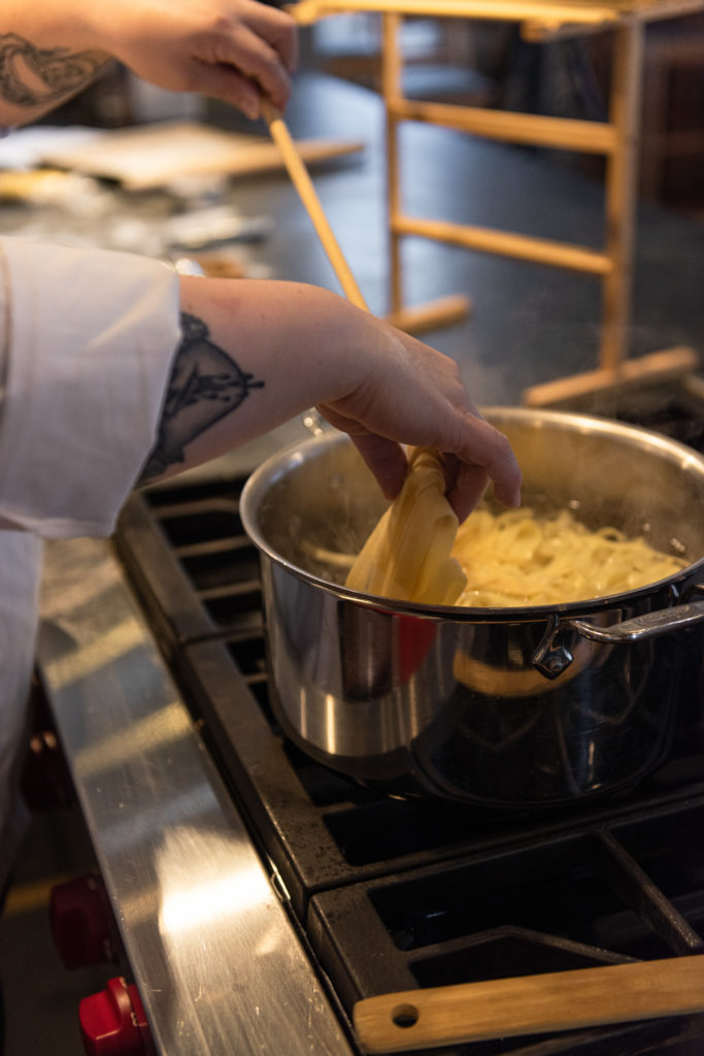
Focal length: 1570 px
Work out how far the wooden dowel at column 513, row 126 is from the camera's viewpoint.
142.4 cm
Work out how far the wooden rack leg at column 622, row 192 is from the camera's viewpoint.
134.8 cm
Work out how far the point at column 684, row 830 is from the camera's viewpoint.
78.7 cm
Work out how far the point at column 475, row 685 is from the camera's viewpoint.
71.6 cm
Work out how far the point at column 548, row 741 is from the camera's viewpoint.
72.9 cm
Work out how far the point at column 447, row 421 is from the camera's viewpoint.
71.1 cm
